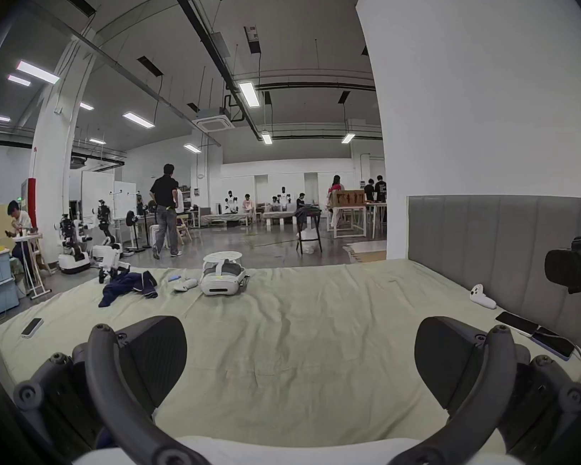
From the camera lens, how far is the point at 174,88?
4.80 meters

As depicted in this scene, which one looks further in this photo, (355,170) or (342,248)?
(355,170)

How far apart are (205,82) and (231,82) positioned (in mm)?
2506

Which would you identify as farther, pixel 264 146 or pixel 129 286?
pixel 264 146

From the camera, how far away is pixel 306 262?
113.57 inches

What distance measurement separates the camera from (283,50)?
3980mm

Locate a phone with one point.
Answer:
(31, 326)

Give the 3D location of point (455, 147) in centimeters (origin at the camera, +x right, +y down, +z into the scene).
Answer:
(72.8, -37.1, 64.3)

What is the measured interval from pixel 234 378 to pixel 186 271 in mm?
878

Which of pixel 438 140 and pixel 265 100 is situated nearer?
pixel 438 140

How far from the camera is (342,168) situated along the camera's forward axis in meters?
6.66

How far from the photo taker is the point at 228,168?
6.83 metres

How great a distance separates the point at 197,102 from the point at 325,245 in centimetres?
659.3

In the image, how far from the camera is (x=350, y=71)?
171.67 inches

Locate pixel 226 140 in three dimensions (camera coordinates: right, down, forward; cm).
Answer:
(-247.0, -345.0, 692.8)

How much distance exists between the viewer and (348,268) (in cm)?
101.6

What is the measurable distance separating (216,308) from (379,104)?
1.84 m

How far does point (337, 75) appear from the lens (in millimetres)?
4390
